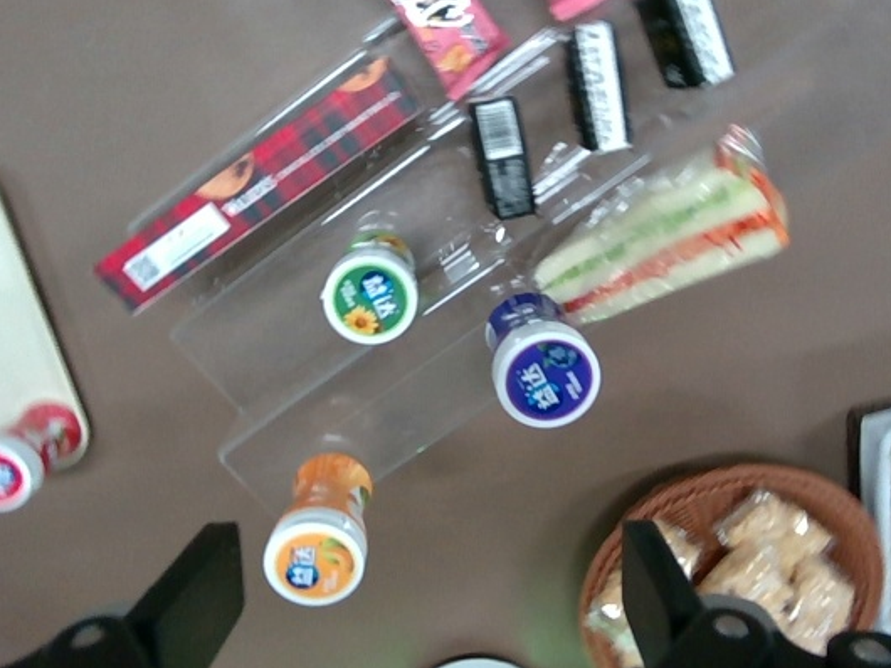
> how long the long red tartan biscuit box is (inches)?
9 inches
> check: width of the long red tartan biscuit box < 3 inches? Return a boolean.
true
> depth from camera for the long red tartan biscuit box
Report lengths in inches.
16 inches
